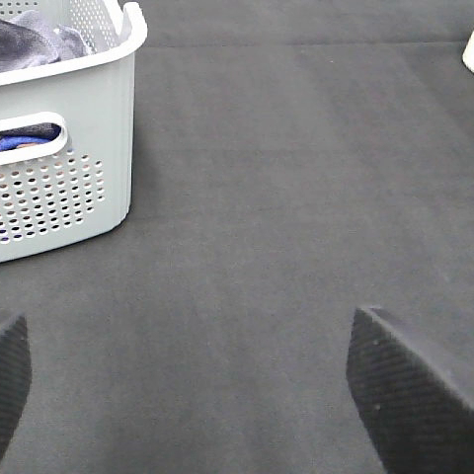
Input: How much left-right adjustment before the fingers are lined up with the towel at x=4, y=43 in centimetres? No need to be exact.
Output: 17 centimetres left
Input: Suppose you drive the end effector forward by 80 centimetres. Would you still come up short of the towel at x=4, y=43? Answer yes or no.
Output: no
Input: How much do I need to move up or down, in my own frame, to center the gripper on the towel at x=4, y=43 in centimetres? No need to be exact.
Output: 6 centimetres up
